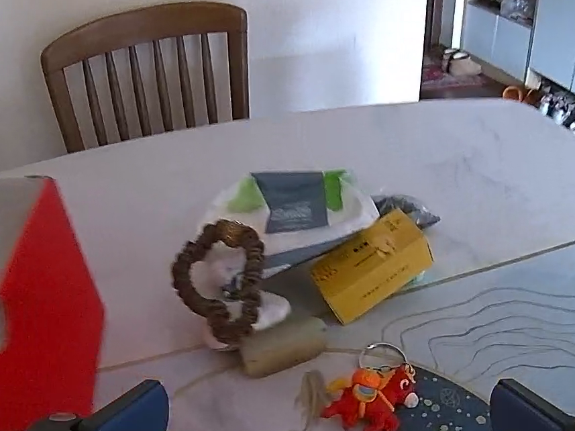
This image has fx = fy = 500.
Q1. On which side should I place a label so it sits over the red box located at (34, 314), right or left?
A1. left

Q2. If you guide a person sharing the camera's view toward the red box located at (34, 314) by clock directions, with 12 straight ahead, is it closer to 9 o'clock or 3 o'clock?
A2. 9 o'clock

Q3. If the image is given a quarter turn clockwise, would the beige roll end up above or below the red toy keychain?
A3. above

